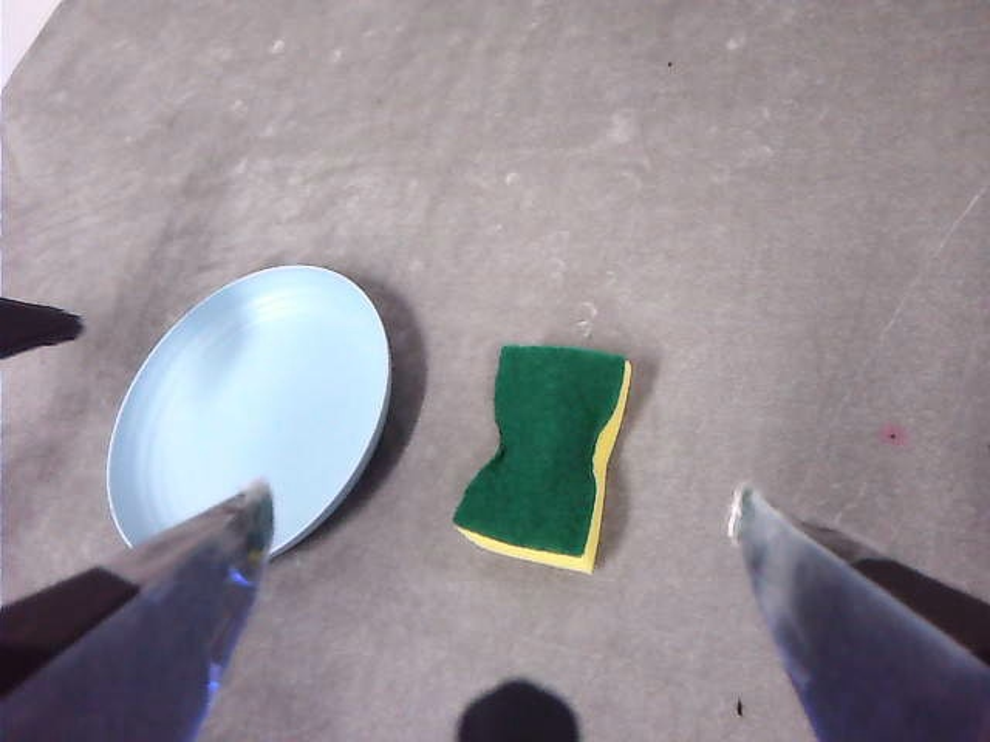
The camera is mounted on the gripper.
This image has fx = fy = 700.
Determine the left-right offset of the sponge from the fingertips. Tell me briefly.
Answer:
0.018 m to the right, approximately.
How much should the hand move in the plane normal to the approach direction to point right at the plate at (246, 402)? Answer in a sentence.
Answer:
It's 0.166 m to the left and 0.109 m down in the gripper's frame.
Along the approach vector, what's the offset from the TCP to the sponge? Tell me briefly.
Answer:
0.174 m in the pointing direction.
